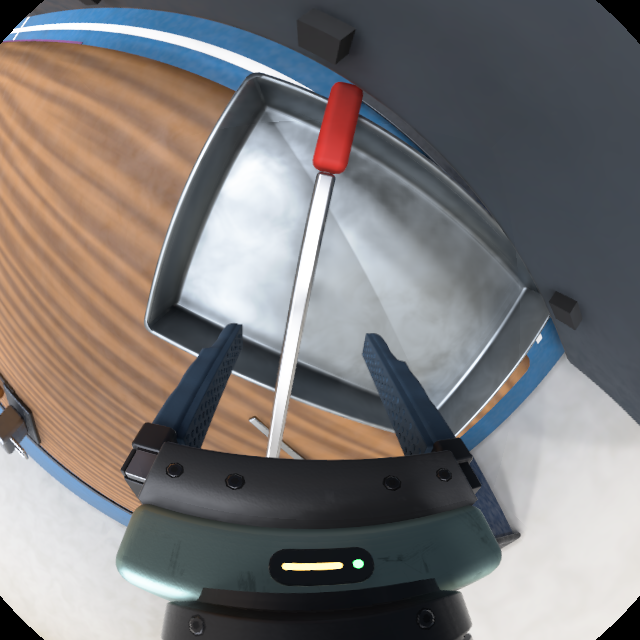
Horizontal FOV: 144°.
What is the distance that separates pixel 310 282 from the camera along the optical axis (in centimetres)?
20.8

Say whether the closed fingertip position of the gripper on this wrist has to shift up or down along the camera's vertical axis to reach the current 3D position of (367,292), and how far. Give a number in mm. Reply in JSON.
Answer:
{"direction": "up", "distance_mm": 48}

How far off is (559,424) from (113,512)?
6548 millimetres

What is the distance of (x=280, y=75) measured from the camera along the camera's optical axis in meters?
0.764

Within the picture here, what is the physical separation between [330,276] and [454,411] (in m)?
0.306

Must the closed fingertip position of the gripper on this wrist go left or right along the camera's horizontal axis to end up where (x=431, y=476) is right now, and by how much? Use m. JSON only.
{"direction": "right", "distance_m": 0.039}

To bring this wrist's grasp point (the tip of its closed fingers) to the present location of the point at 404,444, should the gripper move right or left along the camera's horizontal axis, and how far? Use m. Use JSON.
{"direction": "right", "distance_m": 0.045}

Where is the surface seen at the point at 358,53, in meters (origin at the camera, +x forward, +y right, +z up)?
(0.096, 0.024, 0.168)

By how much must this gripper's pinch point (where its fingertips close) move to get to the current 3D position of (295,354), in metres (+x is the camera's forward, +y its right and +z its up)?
(0.058, -0.011, -0.018)

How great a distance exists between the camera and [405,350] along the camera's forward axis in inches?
14.01

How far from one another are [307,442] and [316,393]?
0.601 ft

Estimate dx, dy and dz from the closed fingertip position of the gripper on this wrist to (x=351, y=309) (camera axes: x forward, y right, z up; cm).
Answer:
(15.9, 5.1, 2.7)

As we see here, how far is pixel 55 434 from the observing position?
46.3cm

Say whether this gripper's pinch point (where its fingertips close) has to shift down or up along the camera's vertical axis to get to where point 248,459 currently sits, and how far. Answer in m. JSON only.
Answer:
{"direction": "down", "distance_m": 0.021}

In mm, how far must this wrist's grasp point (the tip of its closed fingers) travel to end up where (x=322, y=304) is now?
158

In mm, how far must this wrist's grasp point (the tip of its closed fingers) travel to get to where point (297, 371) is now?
179

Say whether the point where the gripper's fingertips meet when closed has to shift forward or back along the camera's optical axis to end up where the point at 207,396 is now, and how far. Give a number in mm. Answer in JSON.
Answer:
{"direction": "back", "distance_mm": 74}

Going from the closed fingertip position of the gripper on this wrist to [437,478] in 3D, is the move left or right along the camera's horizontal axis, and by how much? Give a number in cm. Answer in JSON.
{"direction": "right", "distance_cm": 4.1}

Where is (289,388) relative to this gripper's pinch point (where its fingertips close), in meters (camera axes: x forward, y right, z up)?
(0.069, -0.018, -0.052)

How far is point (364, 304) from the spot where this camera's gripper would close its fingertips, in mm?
174
